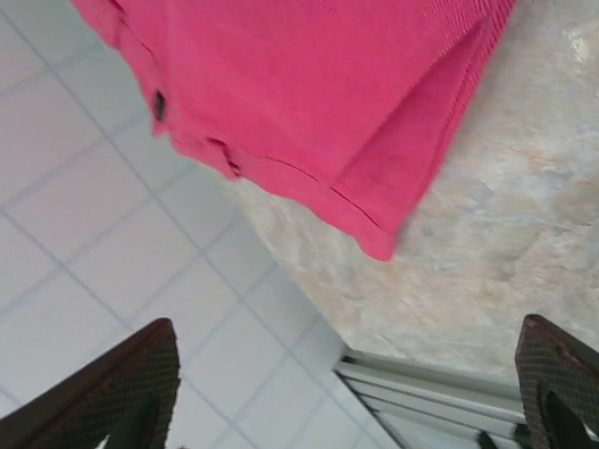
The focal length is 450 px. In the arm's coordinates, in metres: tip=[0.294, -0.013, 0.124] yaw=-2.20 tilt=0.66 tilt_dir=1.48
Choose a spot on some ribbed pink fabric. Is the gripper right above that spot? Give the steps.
Ribbed pink fabric: pixel (314, 47)
Where the gripper would land: (525, 83)
Offset right in the image: about -0.080 m
Offset up in the image: about 0.003 m
Image right, in the arm's axes = (cos(yaw), sin(yaw)) = (cos(-2.20), sin(-2.20)) = (-0.589, -0.808)
Image up, in the arm's axes = (-sin(yaw), cos(yaw)) = (0.808, -0.589)
Move = offset right * image right + offset up * image up = -0.080 * (-0.589, -0.808) + 0.003 * (0.808, -0.589) = (0.050, 0.063) m
New position = tip + move = (0.294, -0.013) + (0.050, 0.063) = (0.344, 0.050) m
Length of the move = sqrt(0.050^2 + 0.063^2) = 0.080 m
Lined up (within 0.02 m)? 0.080 >= 0.02, so no
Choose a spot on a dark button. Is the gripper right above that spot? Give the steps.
Dark button: pixel (157, 104)
Where the gripper would land: (525, 83)
Offset right in the image: about -0.230 m
Offset up in the image: about -0.086 m
Image right, in the arm's axes = (cos(yaw), sin(yaw)) = (cos(-2.20), sin(-2.20)) = (-0.589, -0.808)
Image up, in the arm's axes = (-sin(yaw), cos(yaw)) = (0.808, -0.589)
Move = offset right * image right + offset up * image up = -0.230 * (-0.589, -0.808) + (-0.086) * (0.808, -0.589) = (0.066, 0.236) m
New position = tip + move = (0.294, -0.013) + (0.066, 0.236) = (0.360, 0.223) m
Length of the move = sqrt(0.066^2 + 0.236^2) = 0.245 m
Lined up (within 0.02 m)? 0.245 >= 0.02, so no
